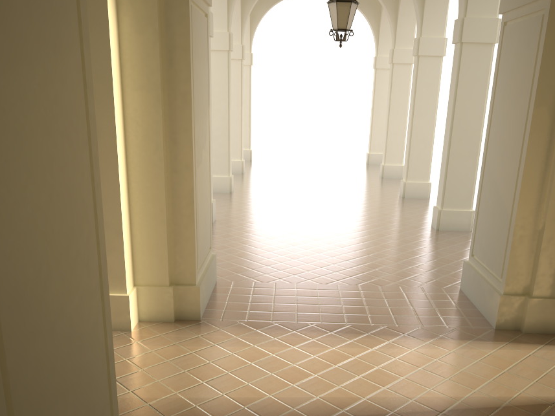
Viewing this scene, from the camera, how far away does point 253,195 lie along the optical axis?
50.2ft

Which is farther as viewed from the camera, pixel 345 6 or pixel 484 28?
pixel 484 28

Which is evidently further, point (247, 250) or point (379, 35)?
point (379, 35)

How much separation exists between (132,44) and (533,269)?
5.01m

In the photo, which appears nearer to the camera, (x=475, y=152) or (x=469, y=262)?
(x=469, y=262)

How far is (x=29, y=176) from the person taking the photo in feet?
7.79

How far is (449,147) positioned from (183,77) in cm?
683

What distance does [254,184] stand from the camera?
17082mm

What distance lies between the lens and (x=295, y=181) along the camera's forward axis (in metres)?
17.9

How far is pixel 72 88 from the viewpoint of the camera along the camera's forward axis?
287 cm

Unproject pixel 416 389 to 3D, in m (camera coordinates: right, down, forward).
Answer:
(1.29, 1.68, 5.10)

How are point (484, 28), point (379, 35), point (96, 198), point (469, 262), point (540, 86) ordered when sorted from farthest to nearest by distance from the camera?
point (379, 35) > point (484, 28) > point (469, 262) > point (540, 86) > point (96, 198)

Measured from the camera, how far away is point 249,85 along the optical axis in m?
22.6

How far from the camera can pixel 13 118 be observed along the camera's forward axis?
2.25 meters

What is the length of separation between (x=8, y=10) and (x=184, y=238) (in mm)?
4399

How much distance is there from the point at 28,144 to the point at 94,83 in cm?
367

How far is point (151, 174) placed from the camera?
6.28 m

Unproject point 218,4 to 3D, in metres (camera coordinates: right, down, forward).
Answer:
(-1.43, -4.90, 14.65)

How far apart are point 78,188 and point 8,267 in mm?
810

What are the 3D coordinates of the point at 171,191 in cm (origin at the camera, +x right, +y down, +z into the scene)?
(-117, -18, 641)

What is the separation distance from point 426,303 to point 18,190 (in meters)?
6.06

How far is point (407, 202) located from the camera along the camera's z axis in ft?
48.4

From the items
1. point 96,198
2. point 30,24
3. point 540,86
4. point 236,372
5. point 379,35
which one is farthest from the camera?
point 379,35
